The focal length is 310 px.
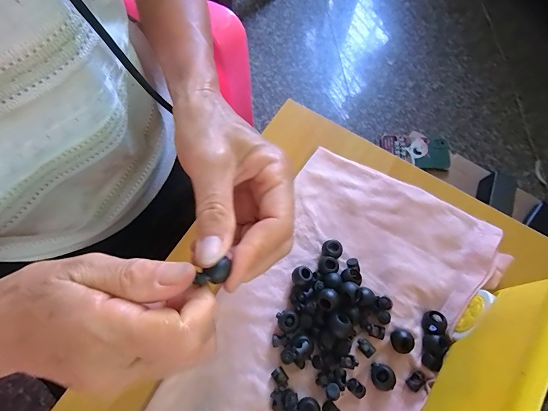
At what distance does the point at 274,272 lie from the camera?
23.9 cm

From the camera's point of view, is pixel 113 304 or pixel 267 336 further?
pixel 267 336

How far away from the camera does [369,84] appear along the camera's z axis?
101.3 centimetres

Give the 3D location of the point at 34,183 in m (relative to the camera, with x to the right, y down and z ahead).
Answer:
(-0.183, -0.017, 0.238)

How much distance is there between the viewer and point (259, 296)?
0.232 m

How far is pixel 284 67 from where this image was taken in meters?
1.009

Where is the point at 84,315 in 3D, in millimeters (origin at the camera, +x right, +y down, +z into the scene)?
(-84, 49, 138)

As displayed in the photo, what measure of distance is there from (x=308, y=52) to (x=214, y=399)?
1.065m

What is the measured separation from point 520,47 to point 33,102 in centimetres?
145.3

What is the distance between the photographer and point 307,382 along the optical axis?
213 mm

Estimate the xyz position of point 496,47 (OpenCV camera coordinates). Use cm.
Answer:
(82.1, -58.2, 113.5)

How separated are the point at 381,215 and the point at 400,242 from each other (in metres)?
0.026

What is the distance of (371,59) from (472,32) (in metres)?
0.505

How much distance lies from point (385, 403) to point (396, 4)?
4.448ft

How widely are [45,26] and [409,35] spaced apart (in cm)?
122.6

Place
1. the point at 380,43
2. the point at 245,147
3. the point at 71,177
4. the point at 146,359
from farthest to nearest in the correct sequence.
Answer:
the point at 380,43, the point at 71,177, the point at 245,147, the point at 146,359

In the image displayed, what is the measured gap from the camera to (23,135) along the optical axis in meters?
0.209

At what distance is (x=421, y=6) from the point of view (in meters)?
1.157

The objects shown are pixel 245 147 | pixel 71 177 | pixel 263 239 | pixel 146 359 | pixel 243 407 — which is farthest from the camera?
pixel 71 177

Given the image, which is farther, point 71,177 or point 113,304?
point 71,177

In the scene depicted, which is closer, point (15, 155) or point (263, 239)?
point (263, 239)

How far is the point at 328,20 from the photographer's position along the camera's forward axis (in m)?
1.097

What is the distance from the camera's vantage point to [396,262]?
237mm
